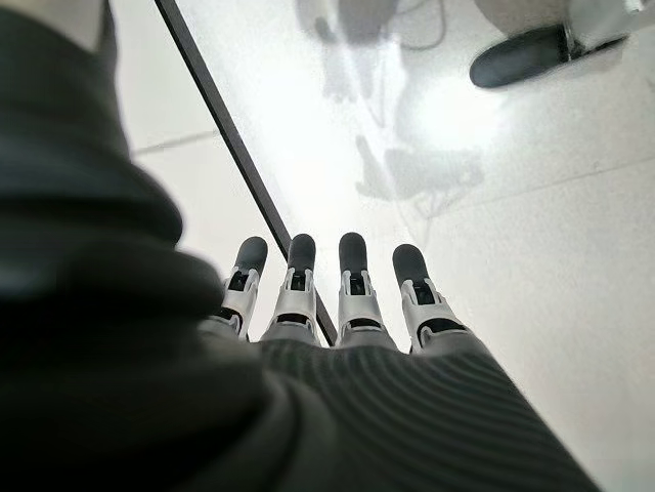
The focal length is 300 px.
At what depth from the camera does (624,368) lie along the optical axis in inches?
21.69

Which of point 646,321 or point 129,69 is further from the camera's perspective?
point 646,321

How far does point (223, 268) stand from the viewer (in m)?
0.43

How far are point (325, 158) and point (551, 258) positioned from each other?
0.42 metres

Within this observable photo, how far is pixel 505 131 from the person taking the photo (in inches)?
17.88

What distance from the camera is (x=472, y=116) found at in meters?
0.46

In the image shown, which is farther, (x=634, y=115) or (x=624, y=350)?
(x=624, y=350)

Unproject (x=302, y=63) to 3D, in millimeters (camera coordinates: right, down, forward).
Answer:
(2, -311, 506)

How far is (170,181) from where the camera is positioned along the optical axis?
0.39 metres

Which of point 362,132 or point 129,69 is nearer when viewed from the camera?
point 129,69

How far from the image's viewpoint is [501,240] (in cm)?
52.5

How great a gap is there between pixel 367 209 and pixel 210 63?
389 mm

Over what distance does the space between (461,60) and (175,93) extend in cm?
41.2

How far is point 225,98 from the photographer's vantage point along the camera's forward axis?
1.754 ft

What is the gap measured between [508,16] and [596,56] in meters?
0.12

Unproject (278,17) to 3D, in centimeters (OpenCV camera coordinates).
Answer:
(-3.6, -37.3, 48.7)

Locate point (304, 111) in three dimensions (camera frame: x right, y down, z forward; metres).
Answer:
(0.006, -0.245, 0.539)

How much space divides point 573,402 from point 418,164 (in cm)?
59.4

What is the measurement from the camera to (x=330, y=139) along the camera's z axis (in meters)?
0.55

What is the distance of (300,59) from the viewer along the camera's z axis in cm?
50.5
